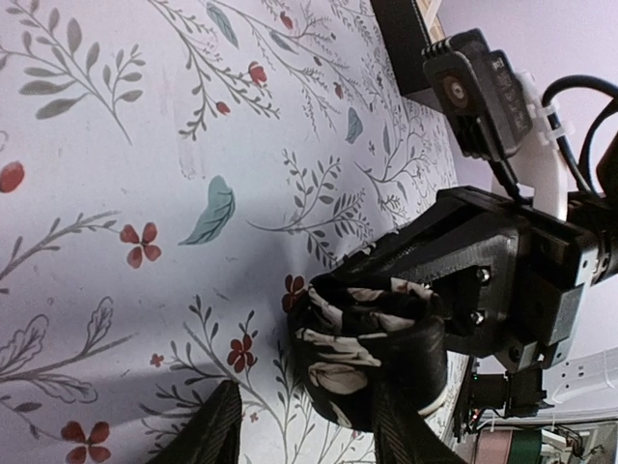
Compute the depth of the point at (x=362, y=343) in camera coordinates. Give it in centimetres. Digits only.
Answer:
9.1
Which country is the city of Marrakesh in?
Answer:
Marrakesh is in Morocco.
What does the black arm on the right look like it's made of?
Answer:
It looks like it is made mostly of black plastic, with some metal screws.
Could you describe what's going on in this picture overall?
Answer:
A black robot arm reaches in from the right over a pale surface printed with leaves, sprigs and red flowers. Near its end is a dark, rolled or folded item with a light leafy pattern, and dark gripper fingertips show at the bottom edge. The view is tilted, with a pale wall and some clutter off to the right.
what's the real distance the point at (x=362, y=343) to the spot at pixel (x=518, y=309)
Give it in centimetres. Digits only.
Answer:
8.4
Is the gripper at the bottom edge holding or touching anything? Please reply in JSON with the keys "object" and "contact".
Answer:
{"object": "dark rolled or folded item with a light leafy pattern", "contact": "unclear; the fingertips are right beside it"}
